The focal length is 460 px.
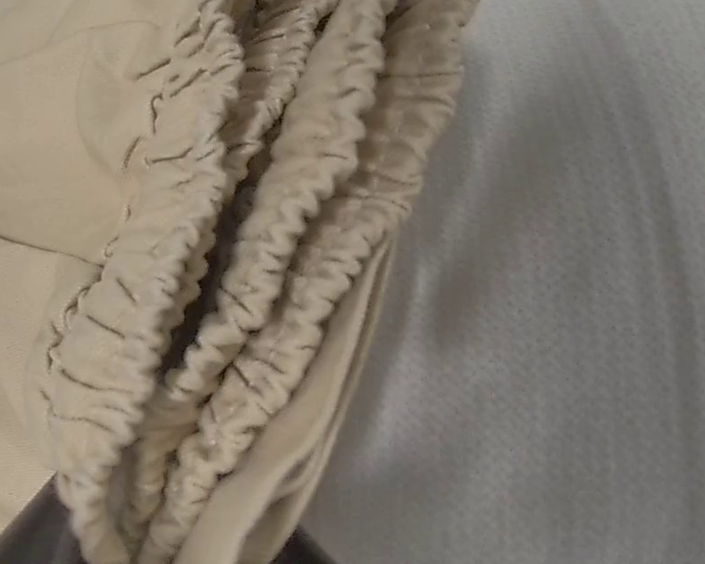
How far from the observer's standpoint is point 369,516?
0.299 ft

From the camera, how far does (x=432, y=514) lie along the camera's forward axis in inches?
3.47

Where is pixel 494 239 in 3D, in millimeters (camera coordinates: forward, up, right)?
(99, 8, 29)

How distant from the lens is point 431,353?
9.7cm

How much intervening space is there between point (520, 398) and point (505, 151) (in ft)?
0.16

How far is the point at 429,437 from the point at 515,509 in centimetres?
2.0

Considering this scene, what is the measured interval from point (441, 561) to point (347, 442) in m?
0.03

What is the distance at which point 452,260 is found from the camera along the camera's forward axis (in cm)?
10.0

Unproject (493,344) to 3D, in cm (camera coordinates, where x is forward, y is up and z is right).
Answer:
(9.4, -1.2, 2.7)

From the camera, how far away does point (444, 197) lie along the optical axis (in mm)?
104

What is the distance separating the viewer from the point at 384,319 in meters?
0.10

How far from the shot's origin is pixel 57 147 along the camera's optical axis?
0.359ft

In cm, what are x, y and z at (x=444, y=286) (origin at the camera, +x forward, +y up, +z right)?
(9.9, -0.1, 1.9)

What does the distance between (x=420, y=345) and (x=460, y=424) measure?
0.02 meters

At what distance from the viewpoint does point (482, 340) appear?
0.09m

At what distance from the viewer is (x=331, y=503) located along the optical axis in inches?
3.69

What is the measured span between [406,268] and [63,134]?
9.8cm

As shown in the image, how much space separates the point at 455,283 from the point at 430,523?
0.04 meters
